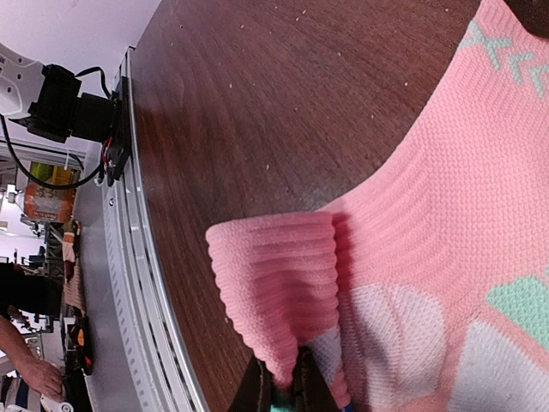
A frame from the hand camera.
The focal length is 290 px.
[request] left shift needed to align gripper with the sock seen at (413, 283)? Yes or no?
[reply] No
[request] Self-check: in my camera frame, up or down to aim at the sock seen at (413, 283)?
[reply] up
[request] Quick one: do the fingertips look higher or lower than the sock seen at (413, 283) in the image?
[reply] Lower
